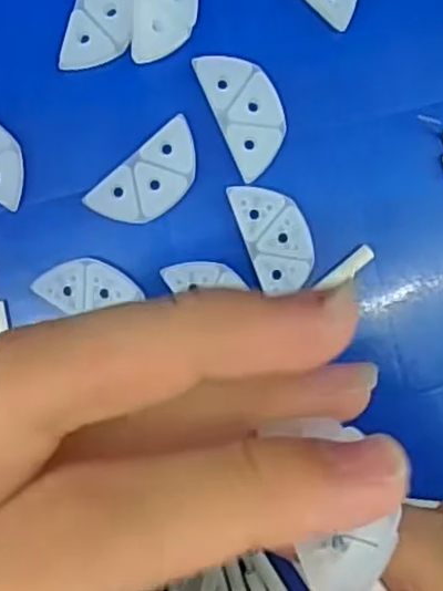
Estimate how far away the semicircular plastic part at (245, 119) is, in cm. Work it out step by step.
Opposite edges: (199, 56), (254, 181)
Actual size ≈ 4.2 cm
Size in the image = sqrt((254 - 199)^2 + (181 - 56)^2) = 137 px
Focal length ≈ 750 px
Depth = focal length * actual size / size in the image = 750 * 4.2 / 137 = 23.0 cm
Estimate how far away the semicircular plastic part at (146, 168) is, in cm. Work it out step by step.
Opposite edges: (85, 205), (185, 117)
Actual size ≈ 4.1 cm
Size in the image = sqrt((185 - 85)^2 + (205 - 117)^2) = 133 px
Depth = focal length * actual size / size in the image = 750 * 4.1 / 133 = 23.1 cm
